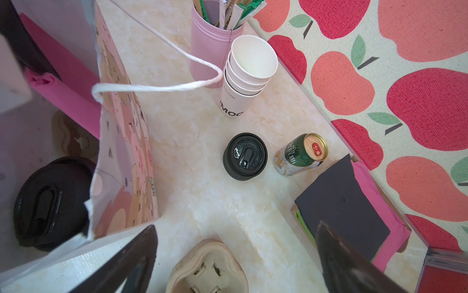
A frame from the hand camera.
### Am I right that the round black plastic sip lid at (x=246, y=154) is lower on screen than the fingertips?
no

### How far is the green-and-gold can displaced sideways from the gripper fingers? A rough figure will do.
131 millimetres right

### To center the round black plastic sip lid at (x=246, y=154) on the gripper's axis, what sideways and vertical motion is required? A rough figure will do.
23 millimetres right / 86 millimetres down

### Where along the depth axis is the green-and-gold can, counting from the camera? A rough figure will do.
308 millimetres

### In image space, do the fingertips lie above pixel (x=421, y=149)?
no

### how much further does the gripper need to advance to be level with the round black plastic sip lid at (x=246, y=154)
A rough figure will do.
222 millimetres

